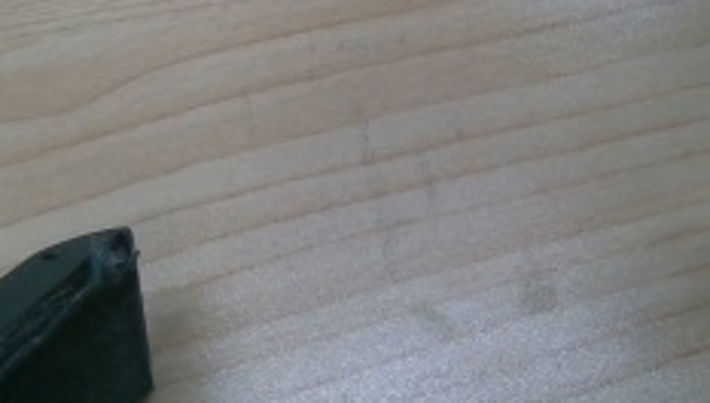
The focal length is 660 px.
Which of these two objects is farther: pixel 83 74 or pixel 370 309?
pixel 83 74

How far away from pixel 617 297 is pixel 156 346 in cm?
8.1

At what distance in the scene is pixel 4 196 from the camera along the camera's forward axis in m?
0.129

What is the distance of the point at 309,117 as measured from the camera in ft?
0.433

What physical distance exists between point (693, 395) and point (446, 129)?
6.4 cm

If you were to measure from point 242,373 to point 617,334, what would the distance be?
0.211ft

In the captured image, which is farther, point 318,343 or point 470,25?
point 470,25

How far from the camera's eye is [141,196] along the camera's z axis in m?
0.127

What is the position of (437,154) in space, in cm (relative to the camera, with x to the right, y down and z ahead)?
(1.6, -0.9, 12.7)

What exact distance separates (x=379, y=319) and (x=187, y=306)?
0.111 feet

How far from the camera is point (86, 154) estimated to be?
0.432 ft

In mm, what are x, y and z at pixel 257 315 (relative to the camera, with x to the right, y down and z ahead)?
(-17, 20, 116)

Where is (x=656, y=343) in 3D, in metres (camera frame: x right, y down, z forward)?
(0.052, 0.024, 0.109)

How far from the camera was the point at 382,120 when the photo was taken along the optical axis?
0.131 m

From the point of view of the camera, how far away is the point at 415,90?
133mm

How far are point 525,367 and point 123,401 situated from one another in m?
0.063

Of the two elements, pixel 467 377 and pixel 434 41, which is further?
pixel 434 41

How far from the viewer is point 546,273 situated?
4.56 inches

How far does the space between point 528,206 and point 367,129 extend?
34 mm

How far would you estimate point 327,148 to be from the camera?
12.9 cm

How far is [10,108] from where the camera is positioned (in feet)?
0.449
